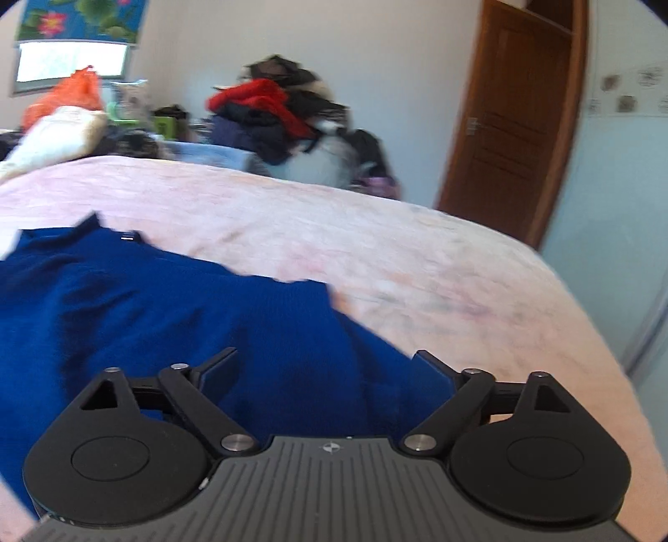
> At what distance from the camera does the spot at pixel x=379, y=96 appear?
I'd estimate 201.6 cm.
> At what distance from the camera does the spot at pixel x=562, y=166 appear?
I'd estimate 96.8 cm.
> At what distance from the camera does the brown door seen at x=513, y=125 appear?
I'd estimate 182.2 cm.
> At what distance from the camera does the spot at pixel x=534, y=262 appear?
I'd estimate 51.3 cm.
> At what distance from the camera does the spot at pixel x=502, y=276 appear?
I'd estimate 42.5 cm.
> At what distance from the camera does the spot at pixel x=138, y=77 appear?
I'd estimate 193.9 cm.
